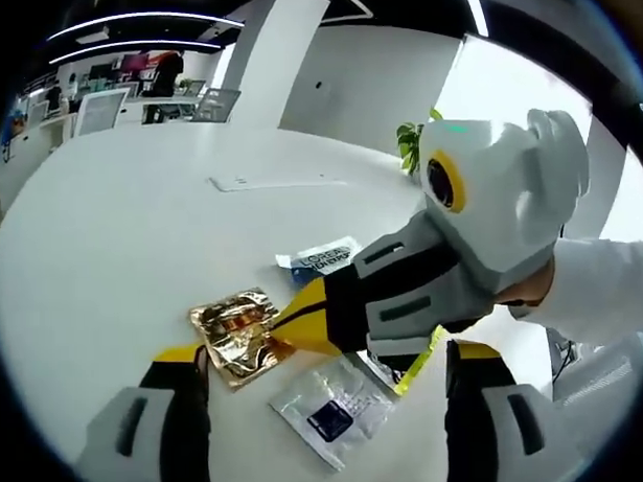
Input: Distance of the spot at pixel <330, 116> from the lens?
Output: I'd say 108.9 inches.
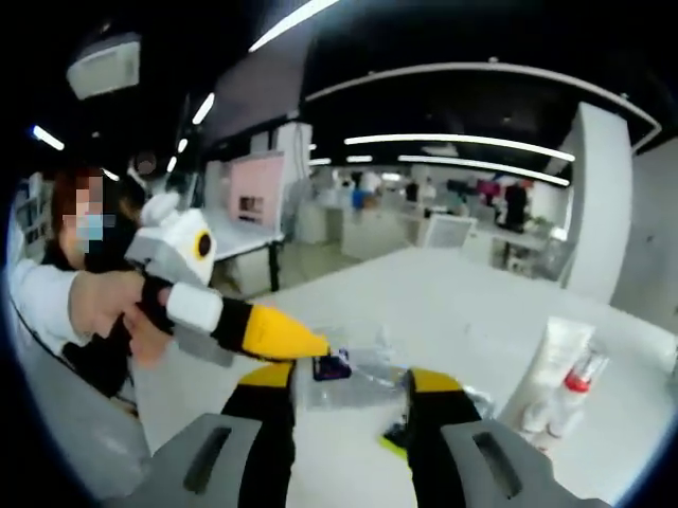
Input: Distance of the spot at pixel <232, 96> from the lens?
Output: I'd say 20.8 inches.
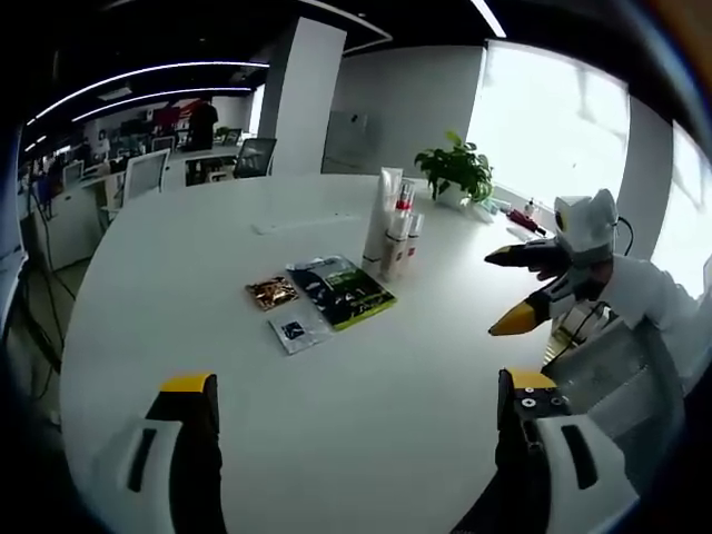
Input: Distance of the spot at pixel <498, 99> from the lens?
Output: I'd say 67.2 inches.
